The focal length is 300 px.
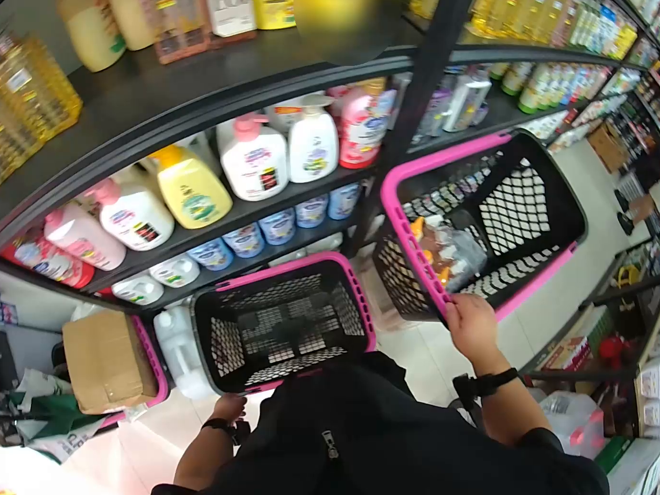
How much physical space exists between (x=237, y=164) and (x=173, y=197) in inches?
5.10

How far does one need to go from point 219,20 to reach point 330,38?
0.173m

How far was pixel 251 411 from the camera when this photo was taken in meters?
0.657

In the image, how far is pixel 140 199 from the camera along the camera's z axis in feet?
1.471

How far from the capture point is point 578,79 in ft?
2.284

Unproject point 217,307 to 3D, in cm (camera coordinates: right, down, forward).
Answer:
(-41.9, 22.9, 103.1)

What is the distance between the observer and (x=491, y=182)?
840 mm

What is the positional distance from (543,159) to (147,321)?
1.390m

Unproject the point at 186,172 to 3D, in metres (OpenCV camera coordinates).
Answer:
(-0.239, -0.121, 0.436)

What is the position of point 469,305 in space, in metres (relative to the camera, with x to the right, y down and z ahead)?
(0.238, 0.102, 0.459)

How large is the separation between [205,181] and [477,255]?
915 mm

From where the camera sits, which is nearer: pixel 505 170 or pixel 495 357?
pixel 495 357

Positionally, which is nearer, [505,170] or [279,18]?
[279,18]

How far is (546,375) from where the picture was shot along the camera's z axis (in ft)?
3.688

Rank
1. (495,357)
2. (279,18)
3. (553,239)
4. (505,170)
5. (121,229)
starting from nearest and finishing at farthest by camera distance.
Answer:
(279,18) → (495,357) → (121,229) → (553,239) → (505,170)

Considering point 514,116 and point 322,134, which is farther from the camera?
point 514,116

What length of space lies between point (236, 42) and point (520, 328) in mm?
1756

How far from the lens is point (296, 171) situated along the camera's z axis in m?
0.601

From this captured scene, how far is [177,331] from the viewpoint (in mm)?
879

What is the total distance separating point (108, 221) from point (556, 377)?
1873 mm

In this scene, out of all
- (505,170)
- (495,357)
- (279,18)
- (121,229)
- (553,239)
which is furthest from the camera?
(505,170)

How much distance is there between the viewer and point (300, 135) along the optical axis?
0.512m

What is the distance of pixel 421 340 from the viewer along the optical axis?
1.376 metres
